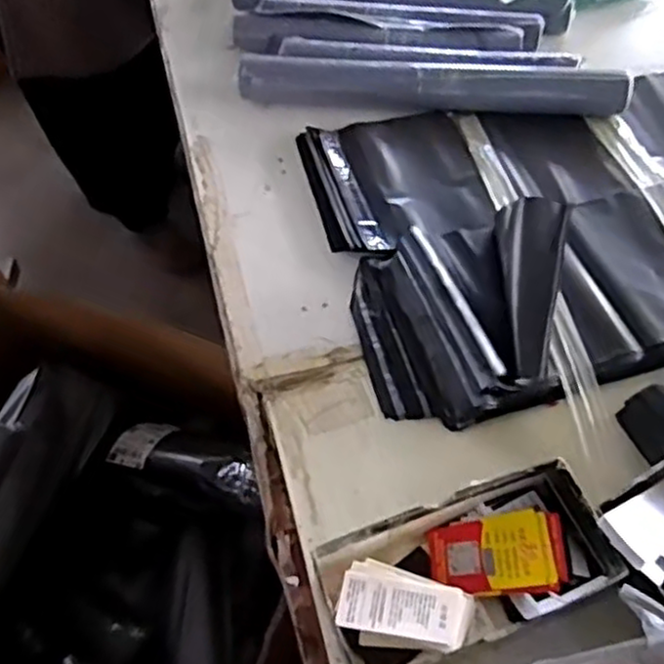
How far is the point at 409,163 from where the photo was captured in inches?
33.89

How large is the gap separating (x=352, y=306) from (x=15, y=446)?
18.39 inches

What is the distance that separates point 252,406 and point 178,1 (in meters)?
0.718

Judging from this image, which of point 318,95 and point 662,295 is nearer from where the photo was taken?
point 662,295

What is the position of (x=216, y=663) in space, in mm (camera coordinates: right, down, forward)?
(-143, 417, 920)

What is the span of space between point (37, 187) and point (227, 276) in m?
1.271

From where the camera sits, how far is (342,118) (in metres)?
0.919

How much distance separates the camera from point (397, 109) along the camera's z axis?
91.0 cm

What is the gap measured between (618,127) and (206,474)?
675 mm

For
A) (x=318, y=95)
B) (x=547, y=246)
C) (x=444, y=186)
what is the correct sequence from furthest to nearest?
(x=318, y=95) > (x=444, y=186) > (x=547, y=246)

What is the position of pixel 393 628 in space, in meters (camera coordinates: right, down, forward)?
(0.045, 0.217, 0.526)

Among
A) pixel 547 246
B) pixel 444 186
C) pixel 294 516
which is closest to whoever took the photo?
pixel 294 516

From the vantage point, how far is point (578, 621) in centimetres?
54.8

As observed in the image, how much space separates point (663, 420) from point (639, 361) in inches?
2.31

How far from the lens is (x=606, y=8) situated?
3.409ft

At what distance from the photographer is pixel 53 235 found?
1916 mm

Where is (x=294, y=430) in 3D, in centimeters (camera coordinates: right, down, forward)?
(-3.3, 9.1, 67.7)

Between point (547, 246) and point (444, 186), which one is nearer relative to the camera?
point (547, 246)

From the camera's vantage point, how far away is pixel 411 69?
90.0 centimetres

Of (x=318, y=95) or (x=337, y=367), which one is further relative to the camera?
(x=318, y=95)

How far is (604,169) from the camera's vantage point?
32.90 inches

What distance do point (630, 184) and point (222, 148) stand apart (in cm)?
47.9

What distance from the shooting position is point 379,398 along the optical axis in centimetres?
68.8
